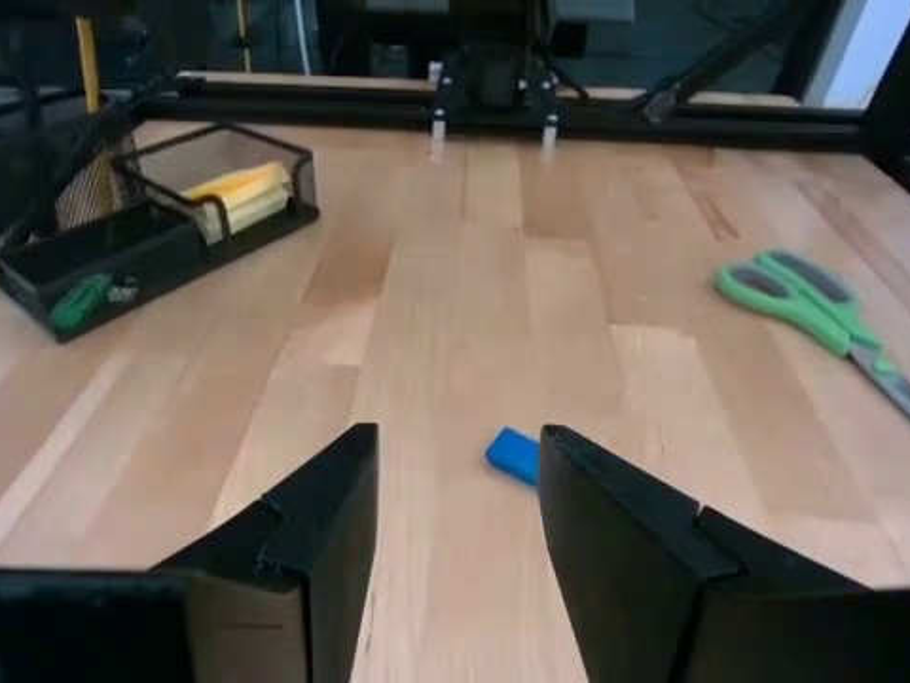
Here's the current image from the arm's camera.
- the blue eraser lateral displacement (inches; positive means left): -1.7
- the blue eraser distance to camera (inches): 11.0
